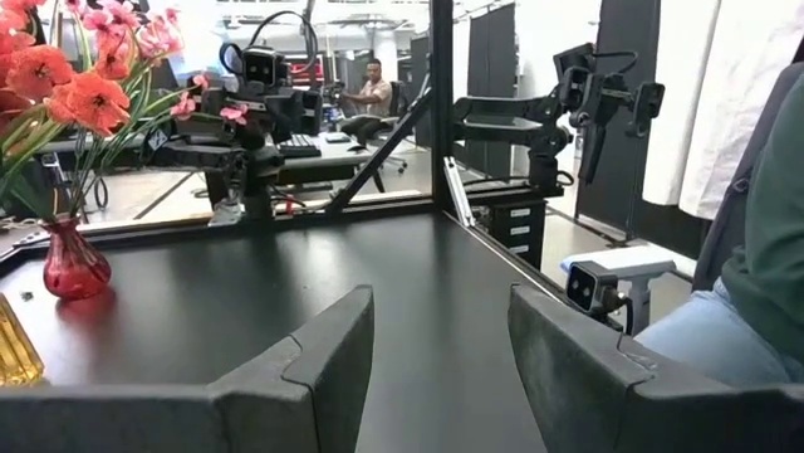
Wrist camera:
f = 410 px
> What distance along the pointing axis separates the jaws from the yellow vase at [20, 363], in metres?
Roughly 0.188 metres
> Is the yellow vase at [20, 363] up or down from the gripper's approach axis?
Down
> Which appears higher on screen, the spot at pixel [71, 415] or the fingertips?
The fingertips
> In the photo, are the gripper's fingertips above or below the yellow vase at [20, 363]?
Above
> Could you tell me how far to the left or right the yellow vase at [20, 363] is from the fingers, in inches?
Left 13.4 inches
